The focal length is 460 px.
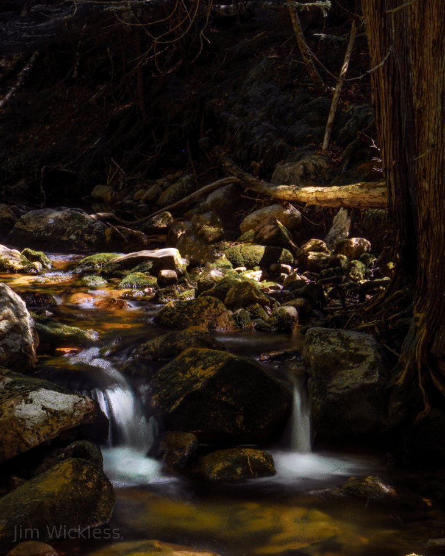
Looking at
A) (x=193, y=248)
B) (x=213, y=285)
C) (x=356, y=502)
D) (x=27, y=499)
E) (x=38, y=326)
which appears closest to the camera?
(x=27, y=499)

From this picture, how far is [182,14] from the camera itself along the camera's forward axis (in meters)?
13.6

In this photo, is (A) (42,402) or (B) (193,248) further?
(B) (193,248)

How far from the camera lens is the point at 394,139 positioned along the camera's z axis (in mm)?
3886

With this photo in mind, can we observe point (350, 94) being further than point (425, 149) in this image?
Yes

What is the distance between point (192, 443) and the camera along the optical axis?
142 inches

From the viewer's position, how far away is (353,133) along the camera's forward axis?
937 centimetres

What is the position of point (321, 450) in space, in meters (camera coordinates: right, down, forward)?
(0.82, 1.43, 3.84)

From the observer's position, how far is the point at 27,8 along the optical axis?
13.6 m

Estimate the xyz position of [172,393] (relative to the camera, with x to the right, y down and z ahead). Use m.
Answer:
(-0.43, 1.00, 3.98)

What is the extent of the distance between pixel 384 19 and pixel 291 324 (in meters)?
3.48

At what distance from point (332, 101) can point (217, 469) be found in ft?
27.6

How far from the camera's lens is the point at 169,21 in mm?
13953

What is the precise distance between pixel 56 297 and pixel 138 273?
5.02 feet

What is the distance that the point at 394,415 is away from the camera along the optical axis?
3.69 metres

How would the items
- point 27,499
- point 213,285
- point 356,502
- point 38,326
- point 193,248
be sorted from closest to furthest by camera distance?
point 27,499 < point 356,502 < point 38,326 < point 213,285 < point 193,248

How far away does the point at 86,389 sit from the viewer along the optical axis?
167 inches

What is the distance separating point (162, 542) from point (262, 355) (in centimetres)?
264

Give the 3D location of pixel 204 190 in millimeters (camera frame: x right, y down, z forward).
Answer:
(-420, -2029, 10776)

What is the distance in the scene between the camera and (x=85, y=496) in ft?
8.69

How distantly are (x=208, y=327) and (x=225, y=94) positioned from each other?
915 cm

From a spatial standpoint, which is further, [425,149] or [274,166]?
[274,166]

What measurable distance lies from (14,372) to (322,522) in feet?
8.47
